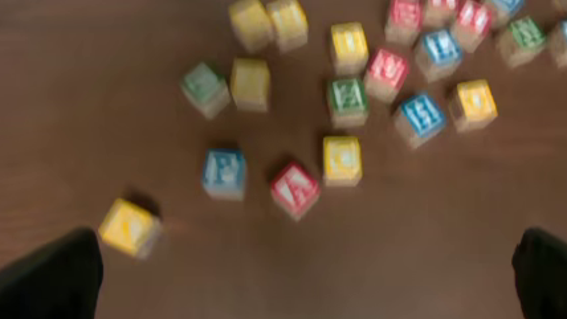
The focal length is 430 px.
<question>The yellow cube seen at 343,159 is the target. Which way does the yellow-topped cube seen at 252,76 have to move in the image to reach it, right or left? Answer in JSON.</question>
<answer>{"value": "right"}</answer>
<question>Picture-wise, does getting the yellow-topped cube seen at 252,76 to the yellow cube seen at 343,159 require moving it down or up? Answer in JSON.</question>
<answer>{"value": "down"}</answer>
